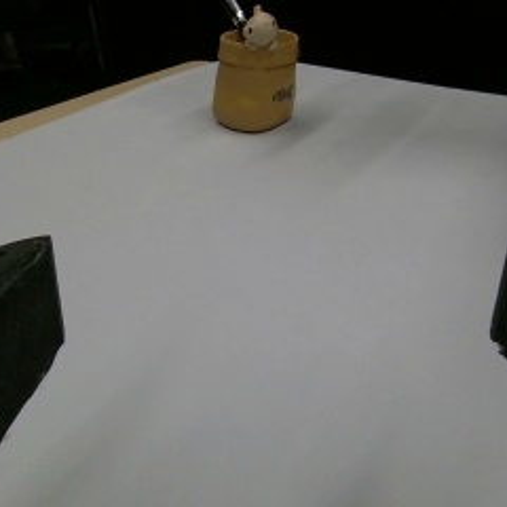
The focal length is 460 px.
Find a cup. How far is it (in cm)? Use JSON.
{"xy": [252, 108], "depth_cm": 42.2}
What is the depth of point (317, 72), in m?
0.613
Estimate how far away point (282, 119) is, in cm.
44.7
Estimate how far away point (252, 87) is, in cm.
41.4
